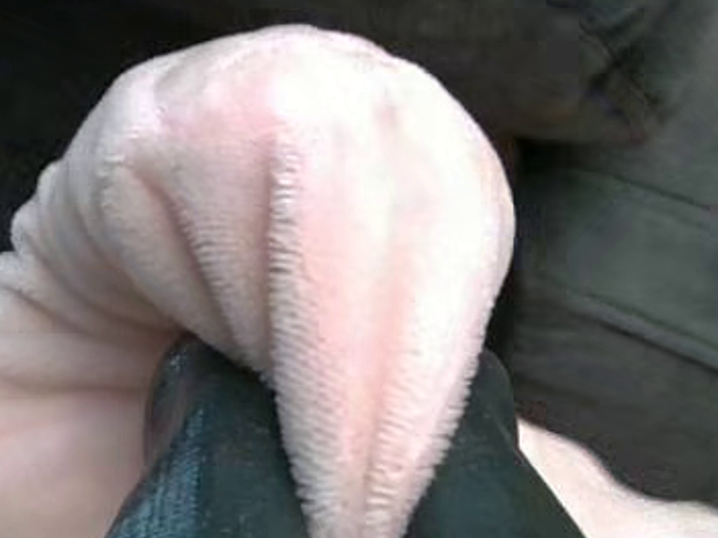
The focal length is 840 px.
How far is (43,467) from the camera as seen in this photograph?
110mm

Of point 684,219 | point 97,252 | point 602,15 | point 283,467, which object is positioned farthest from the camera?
point 684,219

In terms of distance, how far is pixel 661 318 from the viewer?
0.818 ft

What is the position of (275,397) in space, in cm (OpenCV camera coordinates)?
(-0.7, 1.1, 6.9)

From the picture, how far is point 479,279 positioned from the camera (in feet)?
0.24

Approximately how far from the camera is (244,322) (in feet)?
0.23

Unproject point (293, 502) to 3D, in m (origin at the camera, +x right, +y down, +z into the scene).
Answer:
(-0.005, 0.017, 0.060)

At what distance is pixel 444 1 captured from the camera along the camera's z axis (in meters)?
0.15

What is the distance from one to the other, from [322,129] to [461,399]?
0.03 meters

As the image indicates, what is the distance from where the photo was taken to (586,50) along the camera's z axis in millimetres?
171

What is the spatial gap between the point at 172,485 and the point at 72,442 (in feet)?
0.19

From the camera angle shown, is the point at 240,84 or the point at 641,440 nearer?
the point at 240,84

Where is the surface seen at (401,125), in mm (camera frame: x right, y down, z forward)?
(4, -13, 76)

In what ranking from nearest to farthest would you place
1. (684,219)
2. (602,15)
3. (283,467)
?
1. (283,467)
2. (602,15)
3. (684,219)

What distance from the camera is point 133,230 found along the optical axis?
75mm

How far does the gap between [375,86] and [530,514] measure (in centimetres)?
4.0

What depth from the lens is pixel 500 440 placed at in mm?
69

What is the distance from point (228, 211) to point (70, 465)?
0.06m

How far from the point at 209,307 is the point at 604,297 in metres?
0.19

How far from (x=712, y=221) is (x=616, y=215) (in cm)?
2.8

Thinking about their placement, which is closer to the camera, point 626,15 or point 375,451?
point 375,451

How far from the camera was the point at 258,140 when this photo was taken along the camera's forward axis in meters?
0.07

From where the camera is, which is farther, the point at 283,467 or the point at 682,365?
the point at 682,365
